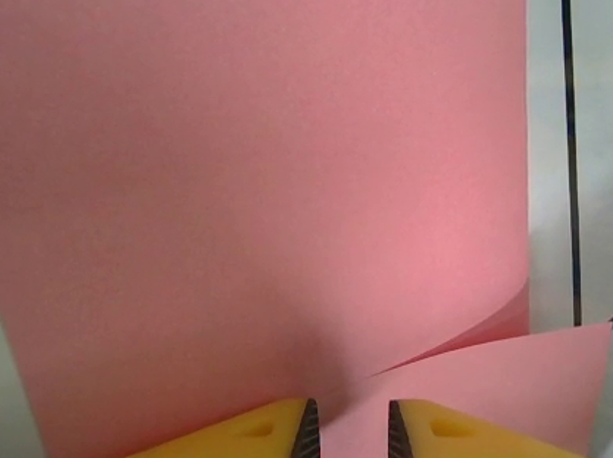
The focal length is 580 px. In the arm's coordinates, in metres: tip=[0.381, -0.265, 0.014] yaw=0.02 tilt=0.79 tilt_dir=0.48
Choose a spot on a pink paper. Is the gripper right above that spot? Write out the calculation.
Pink paper: pixel (244, 122)
Spot straight below the gripper: (328, 411)
Gap right in the picture ≈ -0.016 m
Gap up in the picture ≈ 0.048 m
Picture right, in the arm's axes = (cos(yaw), sin(yaw)) = (cos(0.02), sin(0.02)) = (1.000, 0.020)
Picture up, in the arm's axes = (-sin(yaw), cos(yaw)) = (-0.020, 1.000)
Move = gap right × picture right + gap up × picture up = -0.016 × (1.000, 0.020) + 0.048 × (-0.020, 1.000) = (-0.017, 0.048) m
Target = tip + move = (0.381, -0.265) + (-0.017, 0.048) = (0.364, -0.217) m
Distance to move = √((-0.017)² + 0.048²) = 0.051 m
Lined up (within 0.02 m)? 0.051 ≥ 0.02, so no
